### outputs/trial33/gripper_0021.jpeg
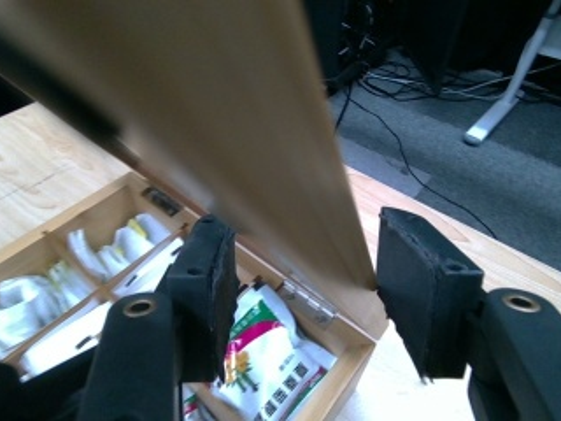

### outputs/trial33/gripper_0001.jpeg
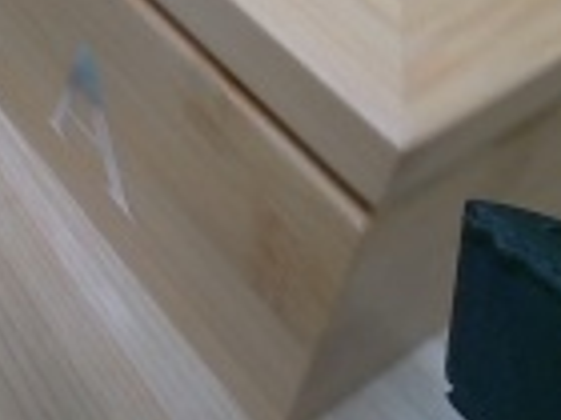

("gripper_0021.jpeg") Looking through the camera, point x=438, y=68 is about 5.0 feet away.
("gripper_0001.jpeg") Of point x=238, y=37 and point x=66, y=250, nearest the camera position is point x=238, y=37.
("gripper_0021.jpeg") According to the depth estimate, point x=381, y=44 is 6.2 feet from the camera.
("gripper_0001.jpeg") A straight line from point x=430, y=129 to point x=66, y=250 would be 0.3 feet long.
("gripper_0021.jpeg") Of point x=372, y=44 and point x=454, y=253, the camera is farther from point x=372, y=44.
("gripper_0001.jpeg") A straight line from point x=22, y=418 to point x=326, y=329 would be 0.2 feet long.
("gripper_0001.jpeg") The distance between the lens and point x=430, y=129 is 0.3 feet.
